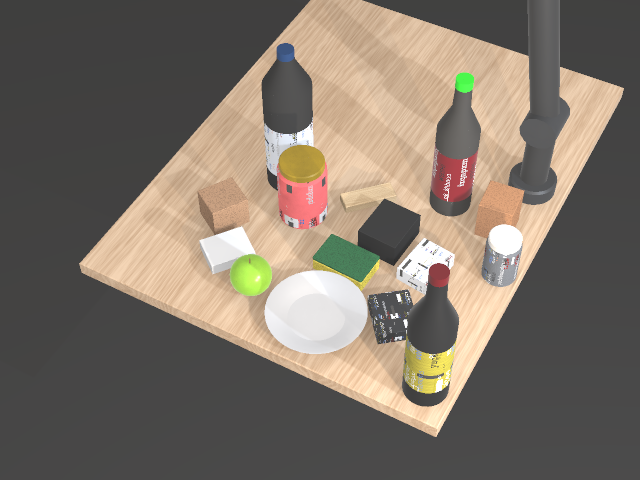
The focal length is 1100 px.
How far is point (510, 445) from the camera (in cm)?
272.3
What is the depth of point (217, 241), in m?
1.95
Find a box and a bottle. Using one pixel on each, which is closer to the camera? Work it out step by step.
Box: at (390, 315), depth ≈ 184.0 cm
Bottle: at (430, 342), depth ≈ 162.2 cm
Depths: 162.2 < 184.0
Closer to the camera: bottle
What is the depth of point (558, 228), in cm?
317.0
